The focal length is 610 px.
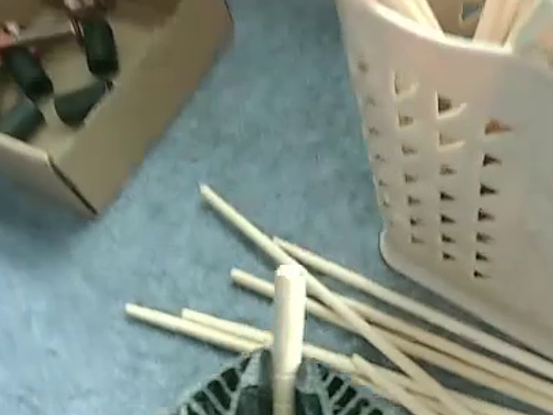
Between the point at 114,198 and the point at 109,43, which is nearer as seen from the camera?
the point at 114,198

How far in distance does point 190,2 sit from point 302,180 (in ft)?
0.393

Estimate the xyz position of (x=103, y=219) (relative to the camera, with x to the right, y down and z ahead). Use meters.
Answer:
(-0.097, 0.007, 0.355)

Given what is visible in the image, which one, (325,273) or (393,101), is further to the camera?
(325,273)

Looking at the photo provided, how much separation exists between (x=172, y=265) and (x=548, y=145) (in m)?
0.215

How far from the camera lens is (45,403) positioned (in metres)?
0.302

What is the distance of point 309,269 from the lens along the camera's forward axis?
305mm

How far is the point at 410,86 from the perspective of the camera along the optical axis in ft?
0.602

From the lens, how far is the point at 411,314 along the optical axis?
0.926 ft

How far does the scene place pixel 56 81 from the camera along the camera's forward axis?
420 mm

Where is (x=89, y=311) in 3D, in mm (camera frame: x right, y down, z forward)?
(-97, 54, 324)

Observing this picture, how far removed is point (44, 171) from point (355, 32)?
20.7cm

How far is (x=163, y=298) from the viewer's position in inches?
12.51

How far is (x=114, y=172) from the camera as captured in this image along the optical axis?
0.352 metres

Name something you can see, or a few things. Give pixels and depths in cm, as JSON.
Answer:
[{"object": "basket", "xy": [485, 187], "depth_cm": 20.2}]

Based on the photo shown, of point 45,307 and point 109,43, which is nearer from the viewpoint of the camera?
point 45,307

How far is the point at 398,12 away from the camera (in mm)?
173

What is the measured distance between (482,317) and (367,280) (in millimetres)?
56
